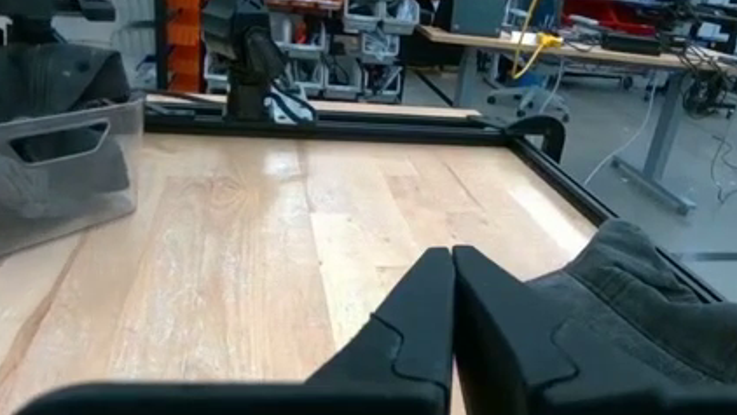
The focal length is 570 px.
Question: For this photo, is the surface at x=683, y=194 or the surface at x=252, y=365 closer to the camera?
Answer: the surface at x=252, y=365

Question: Less than 900 millimetres between the lens and the surface at x=145, y=328? (Y/N)
Answer: Y

Question: Using depth, how far is the surface at x=388, y=140 from the surface at x=145, y=328?
Answer: 461 millimetres

Question: Do you think the surface at x=131, y=173 or the surface at x=708, y=377 is closer to the camera?
Answer: the surface at x=708, y=377

Question: farther from camera: the surface at x=56, y=96 or the surface at x=388, y=140?
Answer: the surface at x=388, y=140

Question: Distance, the surface at x=683, y=194 to the surface at x=708, y=377?
Answer: 3421 millimetres

